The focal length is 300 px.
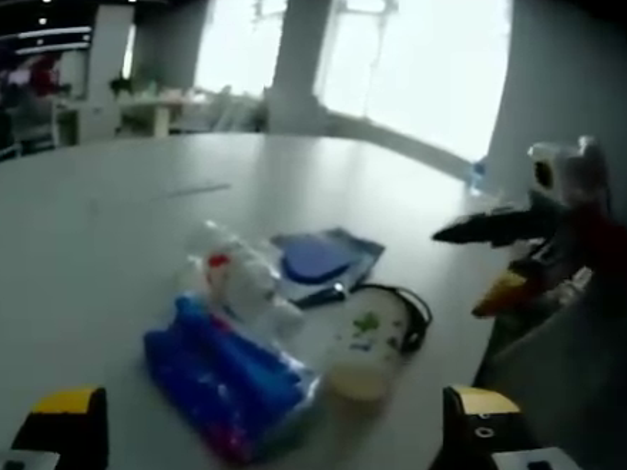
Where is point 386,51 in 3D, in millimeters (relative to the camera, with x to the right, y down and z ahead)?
(696, -1626, 2288)

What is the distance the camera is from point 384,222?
64.7cm

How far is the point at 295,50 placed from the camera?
2827mm

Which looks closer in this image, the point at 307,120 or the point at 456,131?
the point at 307,120

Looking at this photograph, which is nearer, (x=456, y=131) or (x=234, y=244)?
(x=234, y=244)

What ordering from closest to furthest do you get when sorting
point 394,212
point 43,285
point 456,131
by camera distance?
point 43,285 → point 394,212 → point 456,131

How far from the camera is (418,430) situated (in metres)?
0.211

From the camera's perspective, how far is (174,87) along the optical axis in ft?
13.612

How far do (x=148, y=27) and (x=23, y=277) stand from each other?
632.0 centimetres

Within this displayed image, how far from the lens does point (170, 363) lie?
19.5 centimetres

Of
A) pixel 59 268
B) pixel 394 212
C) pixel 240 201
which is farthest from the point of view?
pixel 394 212

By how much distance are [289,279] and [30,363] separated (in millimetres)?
300

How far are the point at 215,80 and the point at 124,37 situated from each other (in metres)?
2.321

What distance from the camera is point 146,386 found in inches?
7.36

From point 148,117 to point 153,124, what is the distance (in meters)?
0.258

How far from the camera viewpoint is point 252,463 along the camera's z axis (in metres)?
0.159

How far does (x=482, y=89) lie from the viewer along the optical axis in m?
1.880

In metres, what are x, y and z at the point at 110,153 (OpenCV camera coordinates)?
(-0.593, -0.263, 0.735)

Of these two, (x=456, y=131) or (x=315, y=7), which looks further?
(x=315, y=7)

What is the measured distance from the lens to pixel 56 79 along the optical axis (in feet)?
10.366

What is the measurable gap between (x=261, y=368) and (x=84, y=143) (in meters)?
3.123

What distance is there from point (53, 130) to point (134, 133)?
5.886ft

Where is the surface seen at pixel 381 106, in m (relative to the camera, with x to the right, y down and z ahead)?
(0.618, -1.137, 2.465)
